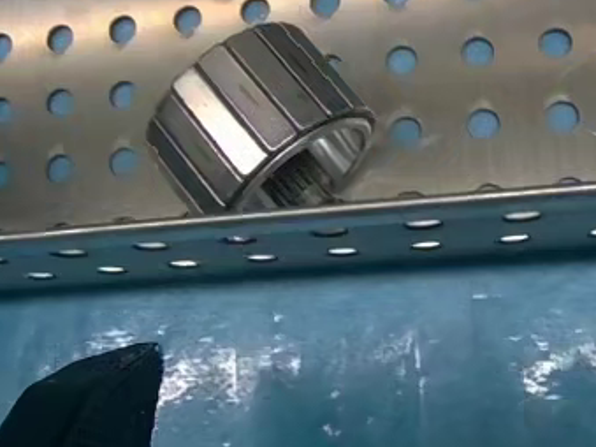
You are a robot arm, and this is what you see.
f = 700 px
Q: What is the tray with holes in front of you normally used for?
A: Holding parts
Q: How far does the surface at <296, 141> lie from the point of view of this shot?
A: 13.8 centimeters.
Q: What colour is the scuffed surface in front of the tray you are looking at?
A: Blue
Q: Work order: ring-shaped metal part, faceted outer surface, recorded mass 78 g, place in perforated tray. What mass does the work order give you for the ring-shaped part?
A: The work order gives its mass as 78 g.
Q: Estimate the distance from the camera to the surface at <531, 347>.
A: 14.7 centimeters.
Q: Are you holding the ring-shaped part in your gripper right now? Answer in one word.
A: No
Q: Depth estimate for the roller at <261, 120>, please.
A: 13.9 centimeters.
